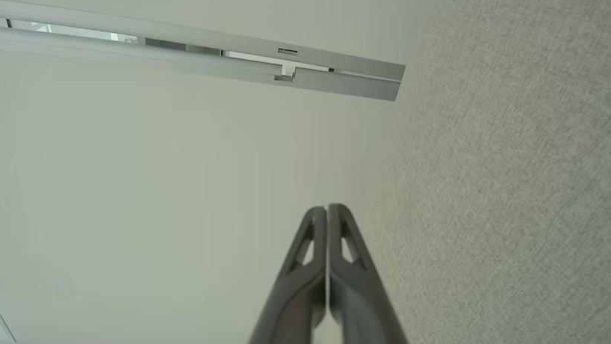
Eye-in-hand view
**Question:** From where this photo was taken, how far away is the spot at pixel column 556, row 69? Use a full sentence.
**Answer:** From where the picture was taken, the spot at pixel column 556, row 69 is about 0.181 m away.

**Question:** What's the z-distance of the spot at pixel column 196, row 57 from the camera? Use a full sentence.
**Answer:** The image puts the spot at pixel column 196, row 57 at a depth of 0.699 m.

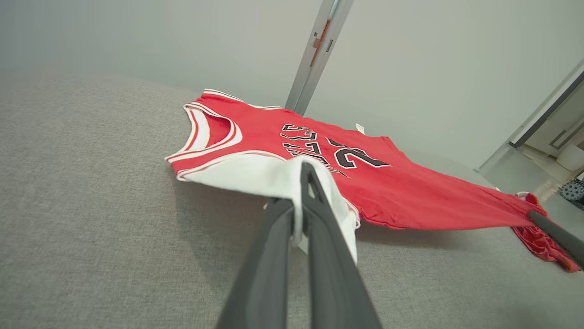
**Question:** From where this photo was taken, how far away is the spot at pixel column 209, row 143? Use a full sentence.
**Answer:** From where the picture was taken, the spot at pixel column 209, row 143 is about 0.277 m away.

**Question:** What's the z-distance of the spot at pixel column 524, row 61 from the camera? Use a full sentence.
**Answer:** The image puts the spot at pixel column 524, row 61 at a depth of 0.780 m.

